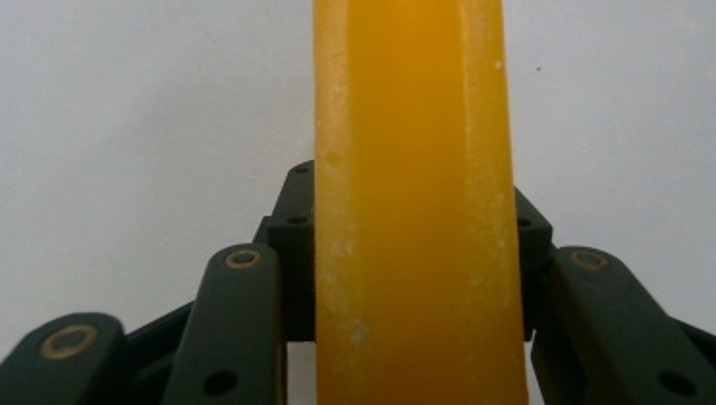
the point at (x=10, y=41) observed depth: 0.133 m
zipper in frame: No
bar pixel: (x=410, y=89)
